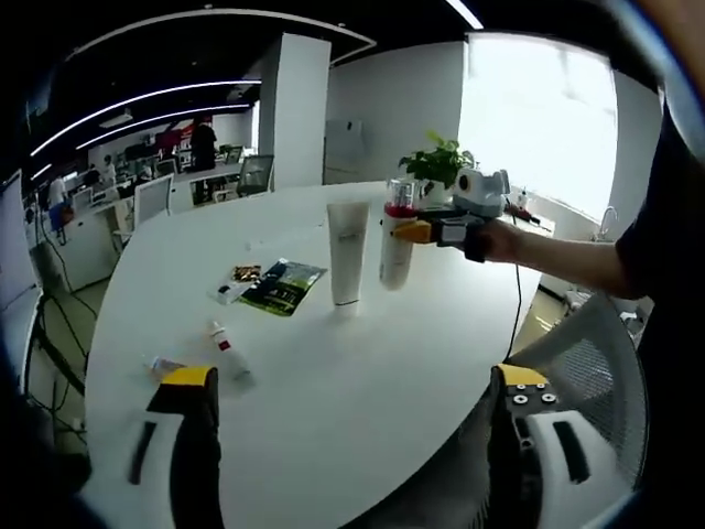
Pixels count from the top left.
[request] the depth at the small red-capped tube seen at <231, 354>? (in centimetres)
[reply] I'd say 25.2 cm.
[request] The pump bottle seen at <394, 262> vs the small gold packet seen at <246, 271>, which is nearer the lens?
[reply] The pump bottle, by the look of it.
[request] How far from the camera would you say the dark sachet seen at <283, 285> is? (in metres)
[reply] The camera is 0.429 m from the dark sachet seen at <283, 285>.
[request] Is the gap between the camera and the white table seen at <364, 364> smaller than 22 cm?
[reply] no
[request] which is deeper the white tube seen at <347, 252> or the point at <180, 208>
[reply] It's the point at <180, 208>.
